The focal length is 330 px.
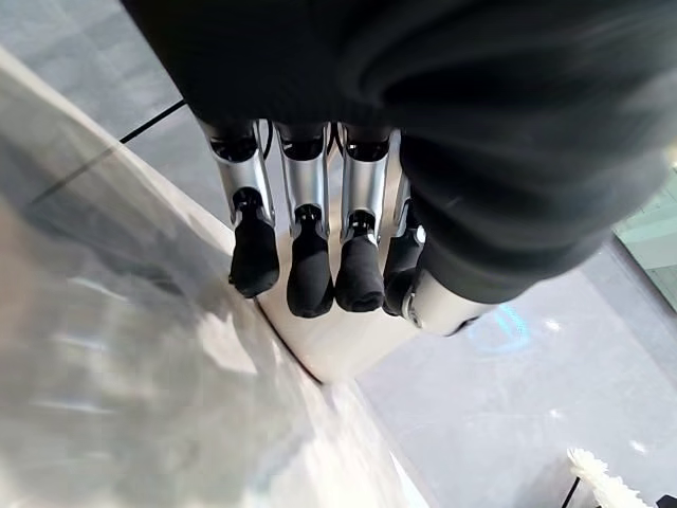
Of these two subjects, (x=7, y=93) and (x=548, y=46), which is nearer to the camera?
(x=548, y=46)

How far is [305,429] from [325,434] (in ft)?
0.060

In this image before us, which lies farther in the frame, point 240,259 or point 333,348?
point 333,348

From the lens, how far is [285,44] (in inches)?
2.02

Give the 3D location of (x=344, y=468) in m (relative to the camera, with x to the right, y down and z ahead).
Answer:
(0.000, 0.095, 0.163)

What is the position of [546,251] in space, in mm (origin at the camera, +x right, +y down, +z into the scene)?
(39, -4, 65)

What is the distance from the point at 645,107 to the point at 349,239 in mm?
107

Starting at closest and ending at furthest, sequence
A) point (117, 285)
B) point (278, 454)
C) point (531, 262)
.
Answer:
point (531, 262) → point (117, 285) → point (278, 454)

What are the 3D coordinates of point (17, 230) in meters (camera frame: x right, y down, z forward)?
(-0.069, -0.009, 0.070)

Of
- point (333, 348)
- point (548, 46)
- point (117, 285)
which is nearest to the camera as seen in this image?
point (548, 46)

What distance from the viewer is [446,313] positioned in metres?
0.103

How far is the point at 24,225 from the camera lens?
0.072 m

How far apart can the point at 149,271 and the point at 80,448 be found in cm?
6.8

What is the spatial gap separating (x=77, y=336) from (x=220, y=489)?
0.047 meters

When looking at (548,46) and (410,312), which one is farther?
(410,312)

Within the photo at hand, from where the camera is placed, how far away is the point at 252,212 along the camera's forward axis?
13.1 cm

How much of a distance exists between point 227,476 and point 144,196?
110mm

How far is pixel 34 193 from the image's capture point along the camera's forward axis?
0.078 meters

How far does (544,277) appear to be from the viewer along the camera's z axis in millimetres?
74

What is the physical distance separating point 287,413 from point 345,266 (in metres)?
0.069

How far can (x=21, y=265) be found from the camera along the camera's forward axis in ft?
0.217

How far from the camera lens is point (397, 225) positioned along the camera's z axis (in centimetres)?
15.0

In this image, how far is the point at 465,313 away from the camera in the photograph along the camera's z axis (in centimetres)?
9.9
